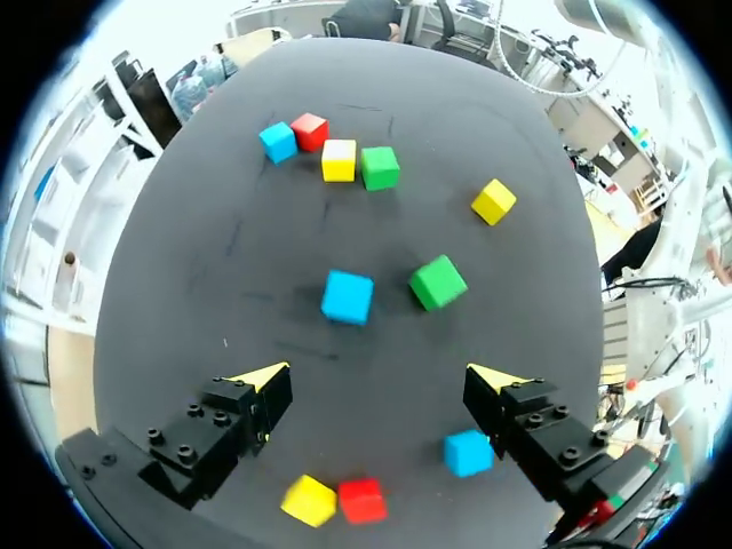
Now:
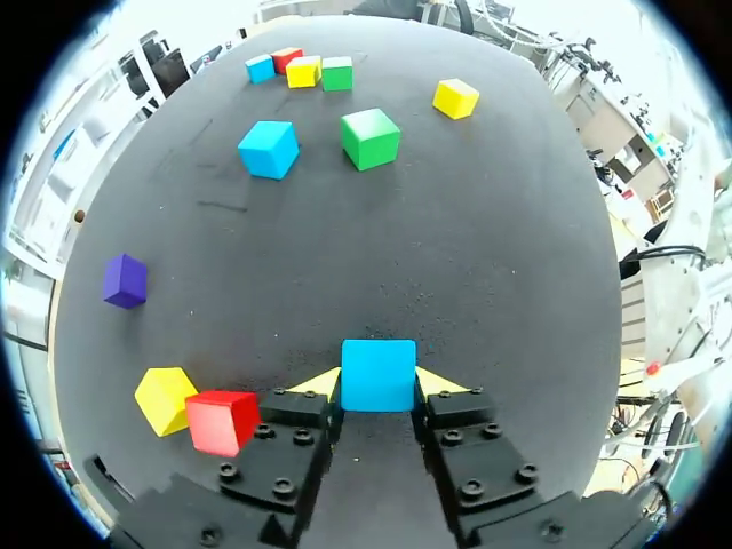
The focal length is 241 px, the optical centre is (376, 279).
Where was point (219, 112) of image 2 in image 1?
[244, 206]
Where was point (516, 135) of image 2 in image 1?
[536, 229]
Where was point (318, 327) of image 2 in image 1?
[413, 437]
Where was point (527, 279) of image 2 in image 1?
[535, 374]
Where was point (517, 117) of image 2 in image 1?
[536, 200]
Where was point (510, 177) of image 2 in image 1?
[531, 288]
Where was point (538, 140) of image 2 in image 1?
[552, 226]
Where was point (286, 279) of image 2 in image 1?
[386, 412]
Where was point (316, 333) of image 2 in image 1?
[411, 440]
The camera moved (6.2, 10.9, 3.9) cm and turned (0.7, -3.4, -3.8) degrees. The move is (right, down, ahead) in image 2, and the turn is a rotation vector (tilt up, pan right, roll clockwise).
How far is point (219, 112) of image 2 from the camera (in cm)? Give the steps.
In image 1: (244, 206)
Lens distortion: too large to triangulate
Depth ≈ 17.7 cm
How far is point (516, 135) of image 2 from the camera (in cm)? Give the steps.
In image 1: (536, 229)
Lens distortion: too large to triangulate
Depth ≈ 19.0 cm
